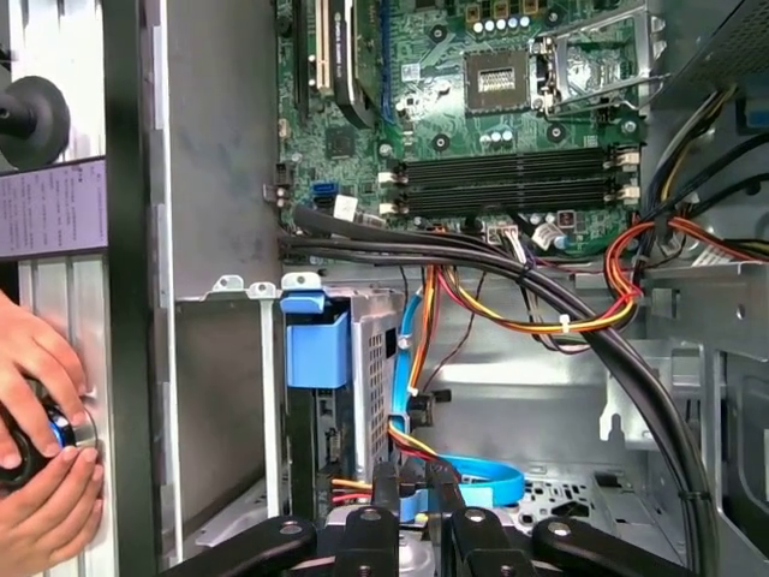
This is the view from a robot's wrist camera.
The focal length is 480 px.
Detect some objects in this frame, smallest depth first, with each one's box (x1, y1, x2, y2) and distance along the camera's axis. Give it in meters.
open metal computer case: [7, 0, 769, 577]; 0.239 m
black cable bundle: [281, 207, 719, 577]; 0.262 m
black cable bundle: [642, 133, 769, 221]; 0.266 m
black cable bundle: [684, 173, 769, 220]; 0.287 m
black RAM module: [395, 148, 621, 218]; 0.301 m
green computer motherboard: [275, 0, 644, 255]; 0.325 m
purple paper sheet: [0, 159, 107, 258]; 0.405 m

